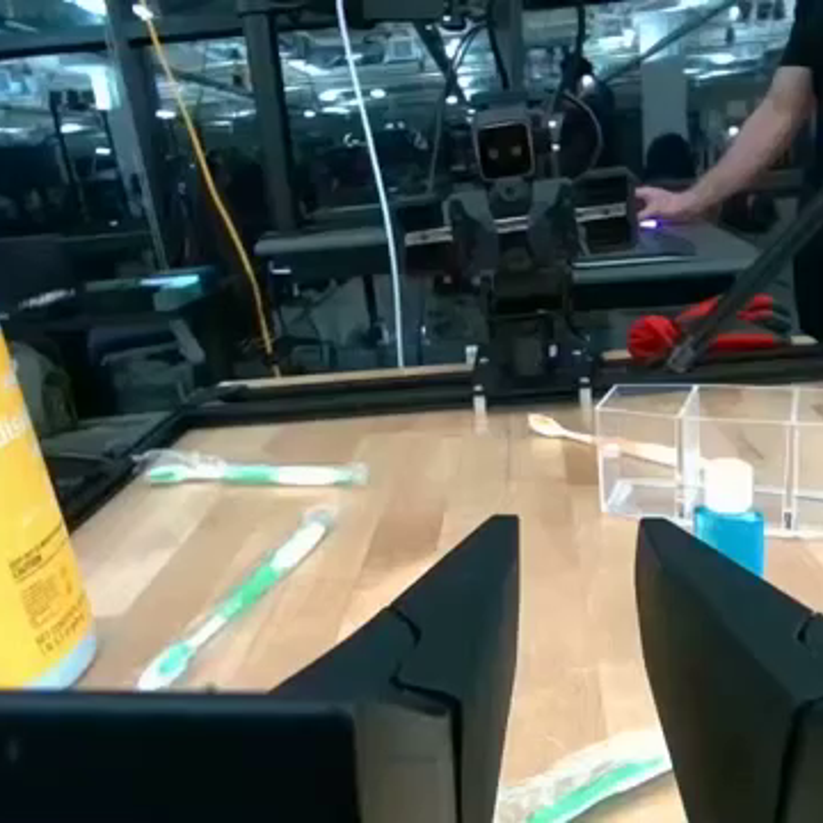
1. Would a hand coming straight in from the right edge of the frame pass the small teal-blue bottle at <730, 524>'s horizontal position before reaching the toothbrush at <165, 670>'s?
yes
2. If the arm was aimed at the toothbrush at <165, 670> but stopped at the small teal-blue bottle at <730, 524>, on which side of its target did it miss, right or left?
right
